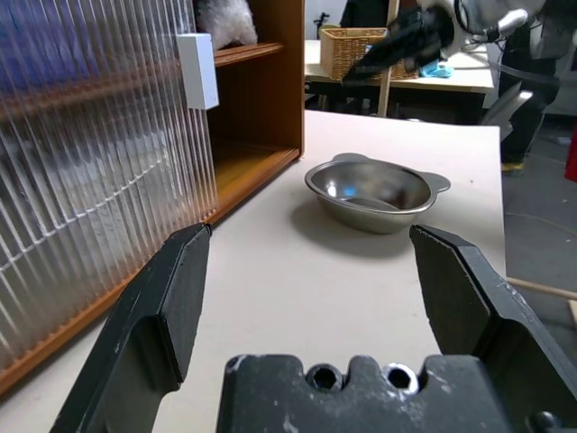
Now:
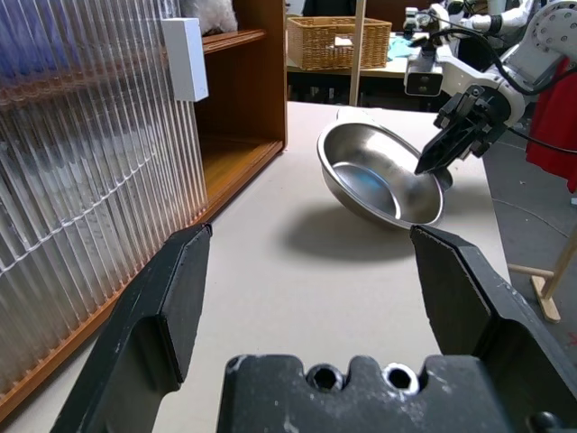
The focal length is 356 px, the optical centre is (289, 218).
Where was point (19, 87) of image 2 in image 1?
[44, 94]
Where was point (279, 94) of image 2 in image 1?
[296, 104]
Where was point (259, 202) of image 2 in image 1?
[270, 206]
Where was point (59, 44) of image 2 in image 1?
[80, 58]
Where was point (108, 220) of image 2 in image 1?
[119, 215]
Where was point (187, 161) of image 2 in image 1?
[198, 164]
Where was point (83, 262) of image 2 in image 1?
[94, 252]
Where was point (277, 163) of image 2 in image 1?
[292, 170]
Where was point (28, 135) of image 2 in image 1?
[49, 137]
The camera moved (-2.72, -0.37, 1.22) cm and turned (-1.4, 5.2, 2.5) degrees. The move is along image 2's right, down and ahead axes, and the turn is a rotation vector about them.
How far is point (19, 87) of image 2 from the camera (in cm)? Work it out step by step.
Match in image 1: (44, 94)
Lens distortion: too large to triangulate
Depth by eye: about 17.0 cm
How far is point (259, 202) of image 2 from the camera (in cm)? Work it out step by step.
Match in image 1: (270, 206)
Lens distortion: small
Corrected for the turn = (270, 206) rotated by (1.4, -5.2, -2.5) degrees = (237, 199)
Parallax in x = 237 - 259 = -22 px
Pixels from centre = 237 - 289 = -52 px
Depth = (focal length * move right - pixels from centre * move ahead) / parallax = (356 * (-2.72) - (-52) * 1.22) / (-22) = (-968.32 - (-63.44)) / (-22) = -904.88 / (-22) = 41.1 cm
